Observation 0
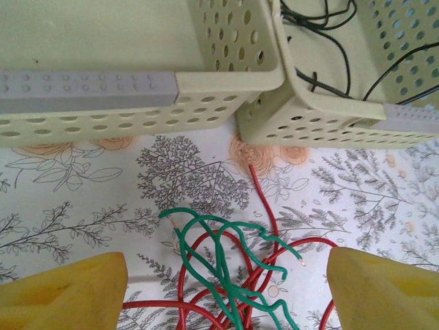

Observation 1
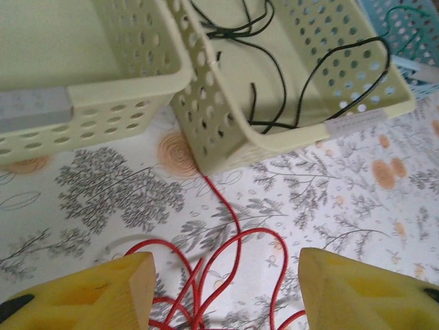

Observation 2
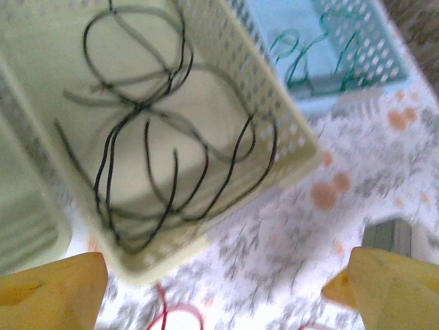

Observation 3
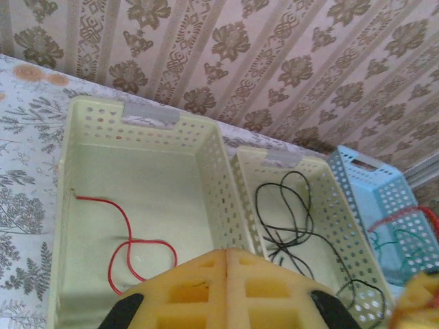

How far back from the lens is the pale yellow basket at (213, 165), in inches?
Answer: 16.5 inches
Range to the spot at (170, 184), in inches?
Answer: 16.5 inches
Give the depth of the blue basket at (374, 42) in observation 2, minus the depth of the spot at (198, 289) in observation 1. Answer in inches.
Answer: 7.5 inches
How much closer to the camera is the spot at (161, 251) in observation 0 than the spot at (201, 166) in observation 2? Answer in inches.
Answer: 5.2 inches
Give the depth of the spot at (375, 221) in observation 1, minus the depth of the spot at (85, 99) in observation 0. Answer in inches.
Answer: 7.5 inches
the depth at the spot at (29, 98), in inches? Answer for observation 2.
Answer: 10.1 inches
